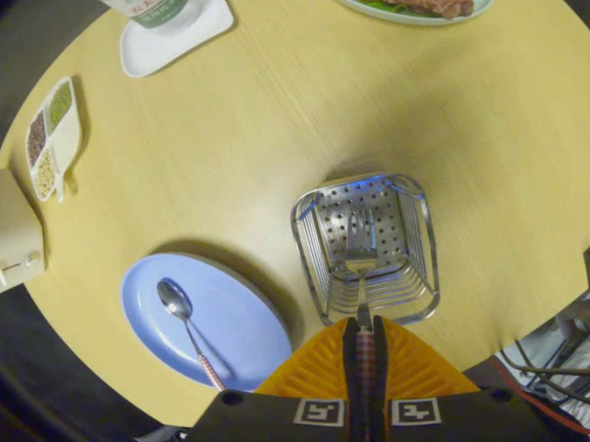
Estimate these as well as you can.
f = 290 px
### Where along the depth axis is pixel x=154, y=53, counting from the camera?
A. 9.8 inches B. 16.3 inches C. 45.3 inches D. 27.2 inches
A.

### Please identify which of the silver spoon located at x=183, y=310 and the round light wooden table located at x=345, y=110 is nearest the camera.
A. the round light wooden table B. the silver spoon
A.

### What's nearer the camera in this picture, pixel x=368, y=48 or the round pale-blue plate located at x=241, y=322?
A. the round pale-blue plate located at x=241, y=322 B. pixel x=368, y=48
B.

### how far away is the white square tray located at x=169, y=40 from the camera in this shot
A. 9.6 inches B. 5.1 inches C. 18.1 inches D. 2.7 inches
A.

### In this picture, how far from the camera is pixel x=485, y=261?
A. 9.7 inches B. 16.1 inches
A.

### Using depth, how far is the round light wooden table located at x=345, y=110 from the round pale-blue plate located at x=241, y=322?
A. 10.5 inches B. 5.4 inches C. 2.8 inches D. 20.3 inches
A.

